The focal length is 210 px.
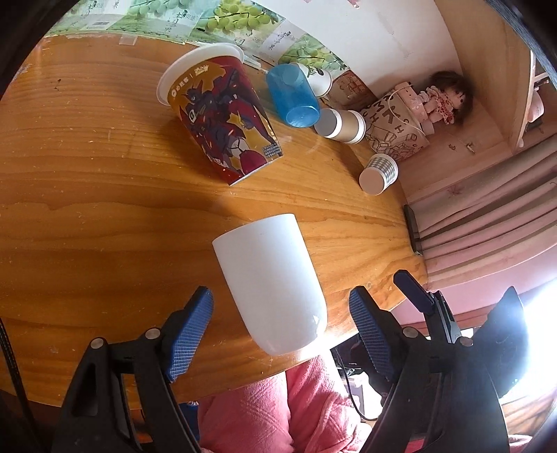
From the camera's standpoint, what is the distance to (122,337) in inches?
3.85

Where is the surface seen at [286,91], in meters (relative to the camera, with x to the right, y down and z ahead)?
(0.010, -0.198, 0.252)

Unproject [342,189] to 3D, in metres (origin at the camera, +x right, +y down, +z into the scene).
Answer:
(0.101, -0.070, 0.330)

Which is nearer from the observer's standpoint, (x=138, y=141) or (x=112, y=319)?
(x=112, y=319)

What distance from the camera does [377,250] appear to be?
34.3cm

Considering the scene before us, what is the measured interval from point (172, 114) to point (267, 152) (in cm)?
11.6

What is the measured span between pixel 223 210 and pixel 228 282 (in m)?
0.070

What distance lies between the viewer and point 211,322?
0.466 ft

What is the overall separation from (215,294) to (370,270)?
0.813ft

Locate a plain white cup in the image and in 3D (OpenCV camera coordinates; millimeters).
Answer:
(270, 282), at (-5, 30, 126)

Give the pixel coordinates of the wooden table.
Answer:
(87,195)

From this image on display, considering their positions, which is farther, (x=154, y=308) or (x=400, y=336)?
(x=154, y=308)

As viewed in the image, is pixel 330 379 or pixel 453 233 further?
pixel 453 233

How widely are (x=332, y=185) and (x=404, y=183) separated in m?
0.481

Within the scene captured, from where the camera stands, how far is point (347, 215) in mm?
312

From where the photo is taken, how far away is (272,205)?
218mm

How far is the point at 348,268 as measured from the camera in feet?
0.887

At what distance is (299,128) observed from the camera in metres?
0.312

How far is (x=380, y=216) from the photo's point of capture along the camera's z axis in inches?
15.94
